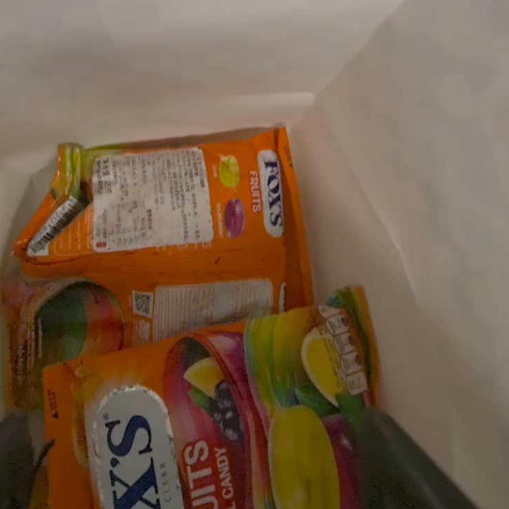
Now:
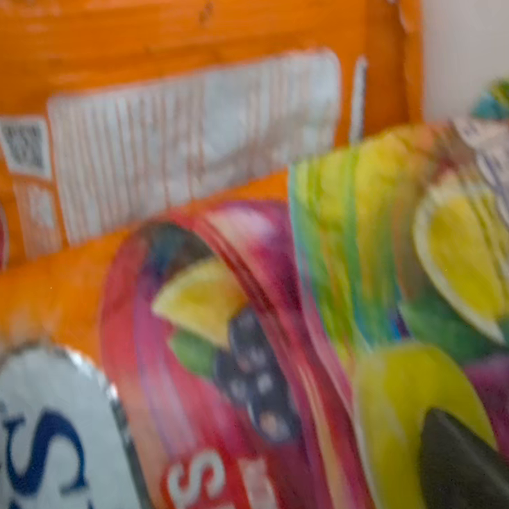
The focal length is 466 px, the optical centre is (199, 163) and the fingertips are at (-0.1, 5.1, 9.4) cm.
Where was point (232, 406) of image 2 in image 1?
[214, 423]
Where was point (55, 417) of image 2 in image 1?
[140, 419]
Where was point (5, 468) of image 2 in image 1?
[108, 442]
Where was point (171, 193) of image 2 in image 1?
[197, 328]
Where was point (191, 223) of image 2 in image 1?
[201, 340]
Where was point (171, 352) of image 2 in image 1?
[189, 396]
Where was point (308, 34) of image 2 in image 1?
[259, 271]
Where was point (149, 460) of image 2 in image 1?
[178, 443]
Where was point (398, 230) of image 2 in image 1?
[294, 352]
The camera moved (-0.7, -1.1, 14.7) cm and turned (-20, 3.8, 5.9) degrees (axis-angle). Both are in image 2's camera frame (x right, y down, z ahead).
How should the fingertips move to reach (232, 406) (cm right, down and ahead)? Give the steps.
Match in image 1: (214, 423)
Lens distortion: small, but non-square pixels can throw off triangulation
Depth by eye ~ 8.9 cm
Right of the camera ~ 0.6 cm
Down from the camera ~ 4.3 cm
From the fingertips = (right, down, depth) - fingertips = (0.6, 4.3, 8.9) - (-0.1, 5.1, 9.4) = (0.7, -0.8, -0.5) cm
Between the fingers? yes
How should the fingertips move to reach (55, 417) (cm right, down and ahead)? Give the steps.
Match in image 1: (140, 419)
Lens distortion: small, but non-square pixels can throw off triangulation
Depth by eye ~ 8.8 cm
Right of the camera ~ -2.7 cm
Down from the camera ~ 4.5 cm
From the fingertips = (right, down, depth) - fingertips = (-2.7, 4.5, 8.8) - (-0.1, 5.1, 9.4) = (-2.6, -0.6, -0.6) cm
Between the fingers? maybe
